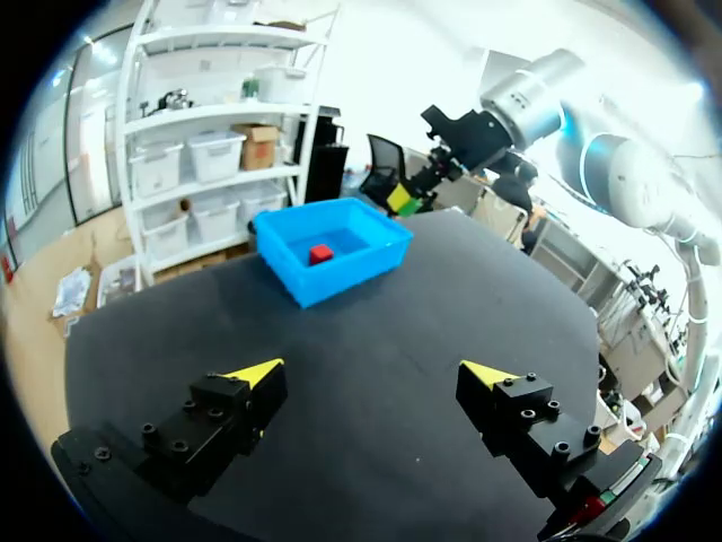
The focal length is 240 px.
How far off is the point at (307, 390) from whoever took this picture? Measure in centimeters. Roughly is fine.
23 cm
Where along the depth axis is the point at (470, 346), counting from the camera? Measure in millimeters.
342 mm
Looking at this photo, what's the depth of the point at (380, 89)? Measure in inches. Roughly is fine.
75 in
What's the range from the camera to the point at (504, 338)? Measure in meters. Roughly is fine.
0.37 m
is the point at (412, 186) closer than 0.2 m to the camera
No
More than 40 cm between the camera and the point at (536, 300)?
Yes
